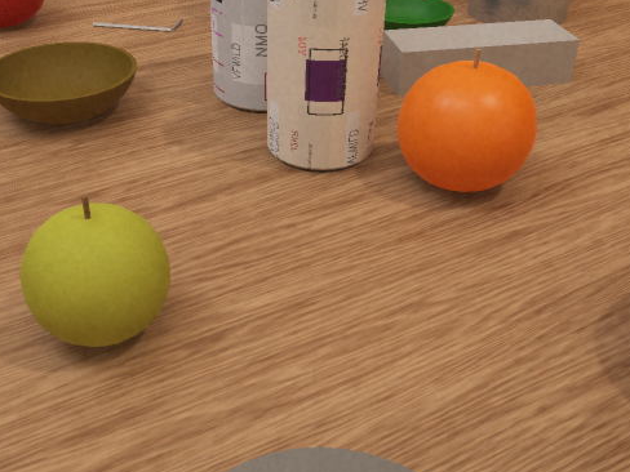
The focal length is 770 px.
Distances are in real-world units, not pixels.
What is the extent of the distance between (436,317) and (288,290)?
2.76 inches

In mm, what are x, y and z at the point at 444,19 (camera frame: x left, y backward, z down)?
(-104, -630, -175)

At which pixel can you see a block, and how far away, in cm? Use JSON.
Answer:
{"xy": [498, 44], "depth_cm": 55.2}

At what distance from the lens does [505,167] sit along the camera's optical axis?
416mm

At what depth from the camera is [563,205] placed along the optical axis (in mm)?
439

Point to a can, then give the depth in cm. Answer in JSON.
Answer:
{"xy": [324, 50], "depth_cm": 41.4}

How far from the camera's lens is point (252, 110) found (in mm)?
521

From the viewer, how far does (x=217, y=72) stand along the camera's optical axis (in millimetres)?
524

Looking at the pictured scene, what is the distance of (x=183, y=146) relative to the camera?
0.483 meters

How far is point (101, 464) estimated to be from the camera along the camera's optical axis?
0.912 ft

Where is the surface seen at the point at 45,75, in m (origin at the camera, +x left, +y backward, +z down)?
(0.195, -0.542, -0.116)

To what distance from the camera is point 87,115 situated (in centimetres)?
49.0

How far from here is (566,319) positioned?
0.358 m
